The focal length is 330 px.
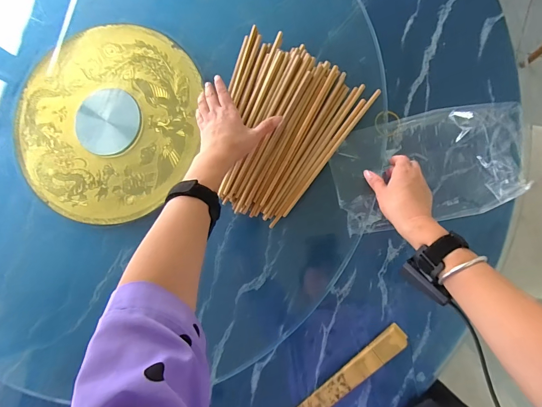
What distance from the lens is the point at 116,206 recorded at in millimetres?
586

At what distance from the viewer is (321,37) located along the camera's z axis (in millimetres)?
604

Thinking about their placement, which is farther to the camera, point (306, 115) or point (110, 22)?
point (110, 22)

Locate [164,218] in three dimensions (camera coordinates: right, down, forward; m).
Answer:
(-0.109, 0.016, 0.339)

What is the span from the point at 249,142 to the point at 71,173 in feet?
1.154

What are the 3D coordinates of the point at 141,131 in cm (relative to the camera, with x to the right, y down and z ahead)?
(-23.2, -12.8, 59.9)

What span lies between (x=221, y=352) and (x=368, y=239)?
31.2cm

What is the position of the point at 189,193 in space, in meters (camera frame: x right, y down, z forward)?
(-0.091, -0.011, 0.373)

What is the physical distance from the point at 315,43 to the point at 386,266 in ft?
1.347

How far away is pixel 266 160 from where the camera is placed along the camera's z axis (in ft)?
1.742

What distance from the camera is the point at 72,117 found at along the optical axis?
0.624m

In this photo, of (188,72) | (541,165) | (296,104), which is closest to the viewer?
(296,104)

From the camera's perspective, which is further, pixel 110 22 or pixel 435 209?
pixel 110 22

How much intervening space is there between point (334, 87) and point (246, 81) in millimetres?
147

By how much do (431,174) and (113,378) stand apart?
53.0 centimetres

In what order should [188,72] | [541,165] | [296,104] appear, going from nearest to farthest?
1. [296,104]
2. [188,72]
3. [541,165]

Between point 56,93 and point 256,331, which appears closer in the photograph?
point 256,331

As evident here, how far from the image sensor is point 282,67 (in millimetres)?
548

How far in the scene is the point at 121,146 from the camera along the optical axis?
0.599 m

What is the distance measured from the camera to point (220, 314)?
60.5cm

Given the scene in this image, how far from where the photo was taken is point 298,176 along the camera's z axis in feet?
1.776

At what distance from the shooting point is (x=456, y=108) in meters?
0.531

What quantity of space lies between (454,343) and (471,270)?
0.228 meters
